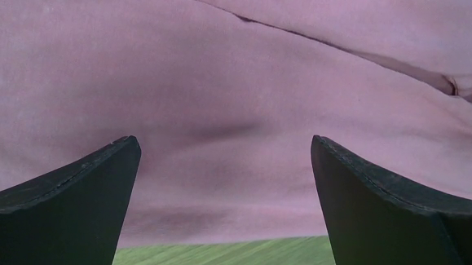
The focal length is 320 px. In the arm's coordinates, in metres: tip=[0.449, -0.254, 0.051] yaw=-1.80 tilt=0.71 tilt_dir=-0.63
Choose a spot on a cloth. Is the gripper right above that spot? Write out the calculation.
Cloth: pixel (227, 35)
Spot straight below the gripper: (213, 128)
Offset right in the image ≈ 0.008 m
Offset up in the image ≈ 0.048 m
Image right, in the arm's axes = (cos(yaw), sin(yaw)) = (cos(-1.80), sin(-1.80)) = (-0.227, -0.974)
Image up, in the arm's axes = (-sin(yaw), cos(yaw)) = (0.974, -0.227)
Move = offset right * image right + offset up * image up = 0.008 * (-0.227, -0.974) + 0.048 * (0.974, -0.227) = (0.045, -0.019) m
Target = tip + move = (0.449, -0.254) + (0.045, -0.019) = (0.494, -0.273) m
Distance to move = sqrt(0.045^2 + (-0.019)^2) = 0.049 m
Lined up (within 0.02 m)? 0.049 >= 0.02, so no
